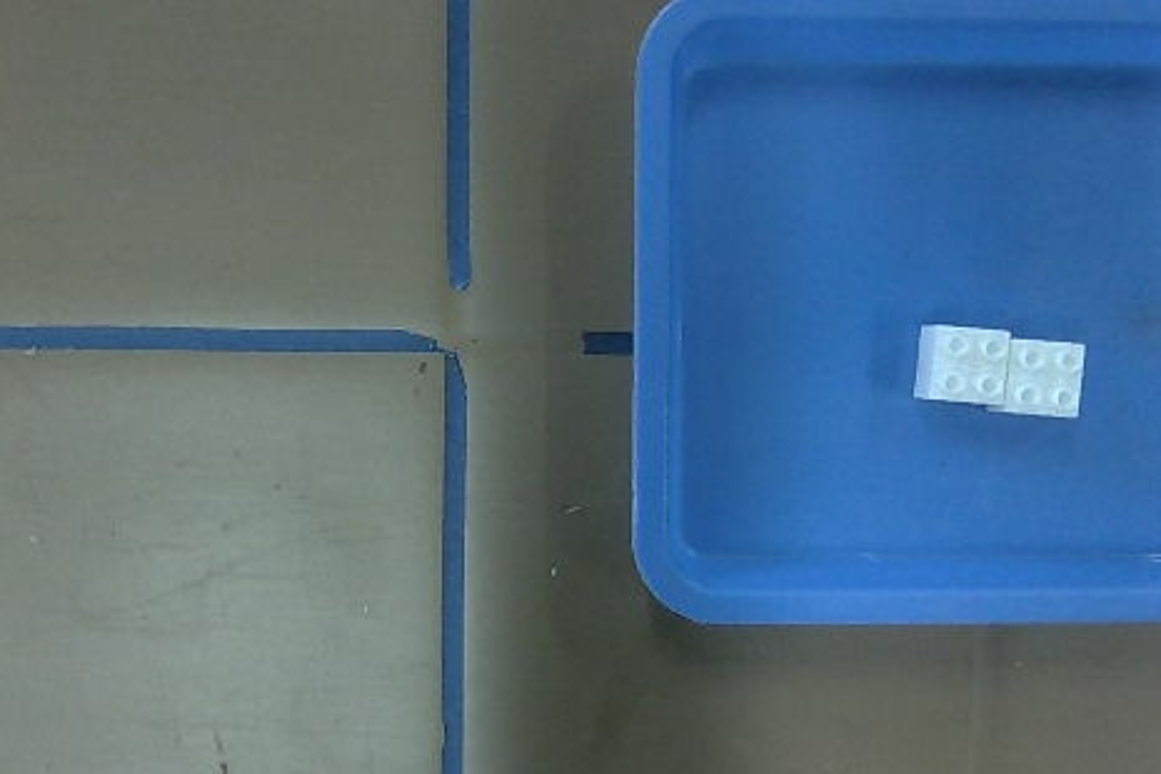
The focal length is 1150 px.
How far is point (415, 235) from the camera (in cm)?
50.8
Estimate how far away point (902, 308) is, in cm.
51.3
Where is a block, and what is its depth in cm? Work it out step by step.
Position in the image: (962, 365)
Edge pixels: (919, 360), (1006, 369)
Apparent span = √((1006 - 919)² + (369 - 360)²) = 87 px
Real span ≈ 3.7 cm
Depth = focal length × real span / apparent span = 1150 × 3.7 / 87 = 48.9 cm
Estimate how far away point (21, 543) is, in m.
0.514
